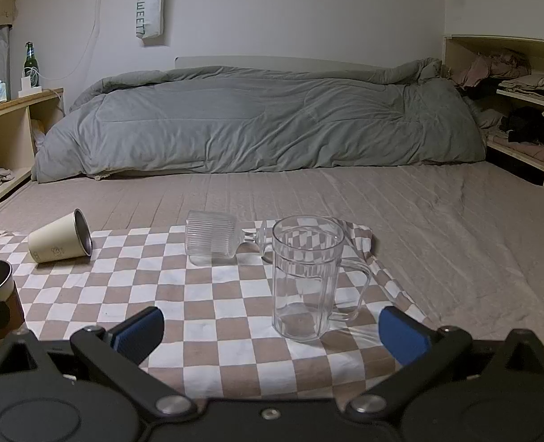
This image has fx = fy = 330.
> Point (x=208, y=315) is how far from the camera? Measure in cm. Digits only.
41.2
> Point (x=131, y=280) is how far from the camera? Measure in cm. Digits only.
46.8
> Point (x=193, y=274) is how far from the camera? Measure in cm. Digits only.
49.2
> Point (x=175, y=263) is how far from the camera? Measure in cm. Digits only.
51.3
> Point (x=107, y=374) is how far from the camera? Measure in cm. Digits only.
6.4
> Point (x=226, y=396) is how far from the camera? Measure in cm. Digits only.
31.6
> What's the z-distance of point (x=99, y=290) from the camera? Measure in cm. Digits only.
44.2
